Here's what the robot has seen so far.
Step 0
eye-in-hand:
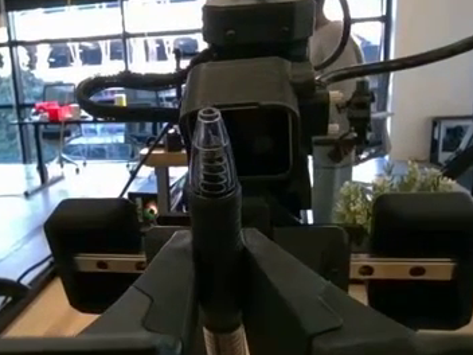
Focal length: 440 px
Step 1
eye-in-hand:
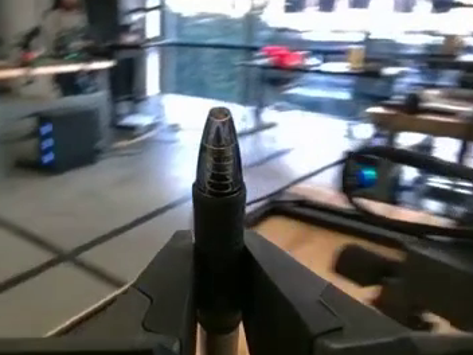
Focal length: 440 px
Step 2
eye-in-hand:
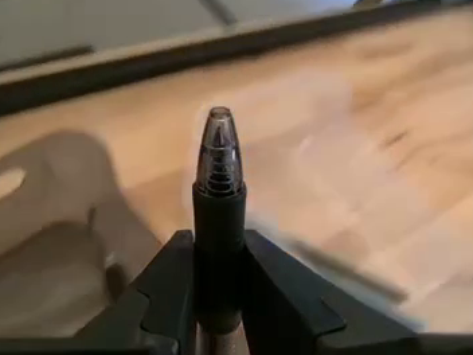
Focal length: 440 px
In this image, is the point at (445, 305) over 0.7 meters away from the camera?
no
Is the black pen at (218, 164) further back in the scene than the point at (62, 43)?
no
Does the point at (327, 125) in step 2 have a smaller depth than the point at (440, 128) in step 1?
yes
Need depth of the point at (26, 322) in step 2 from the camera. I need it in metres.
about 0.24 meters
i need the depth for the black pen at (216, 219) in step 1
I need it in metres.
about 0.09 meters
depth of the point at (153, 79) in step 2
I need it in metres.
about 0.39 meters
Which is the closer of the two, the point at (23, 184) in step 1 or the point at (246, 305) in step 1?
the point at (246, 305) in step 1
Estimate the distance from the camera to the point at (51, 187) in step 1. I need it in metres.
about 3.19 meters
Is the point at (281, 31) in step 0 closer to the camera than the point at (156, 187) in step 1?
yes
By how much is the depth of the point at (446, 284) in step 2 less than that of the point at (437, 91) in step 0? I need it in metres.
3.87 meters
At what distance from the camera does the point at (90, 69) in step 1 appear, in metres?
about 3.78 meters
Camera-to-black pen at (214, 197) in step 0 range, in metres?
about 0.08 meters
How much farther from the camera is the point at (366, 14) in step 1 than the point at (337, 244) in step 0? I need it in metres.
4.38 meters
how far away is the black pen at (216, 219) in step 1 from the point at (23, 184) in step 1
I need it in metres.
about 3.51 meters
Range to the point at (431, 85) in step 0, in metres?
about 4.22 meters
